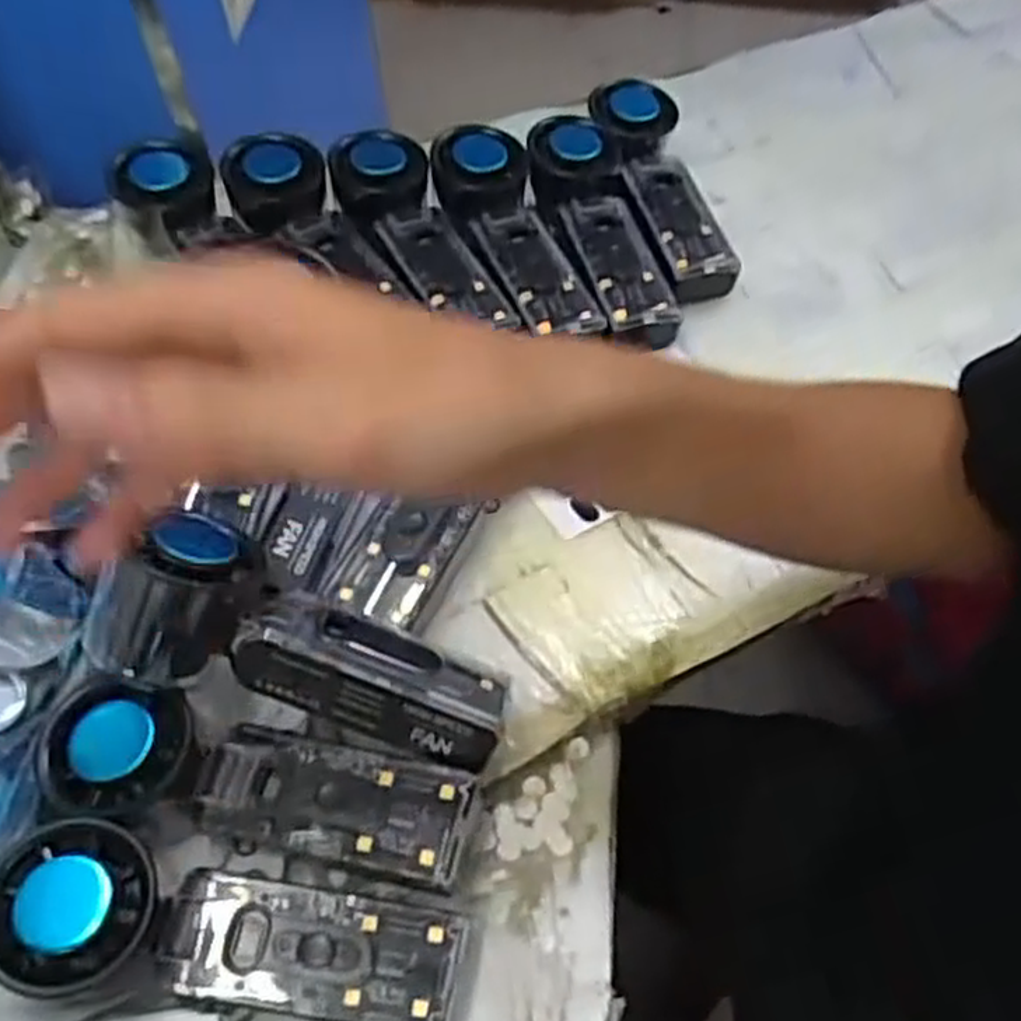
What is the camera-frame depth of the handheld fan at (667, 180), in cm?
59.7
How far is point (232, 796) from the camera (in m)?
0.36
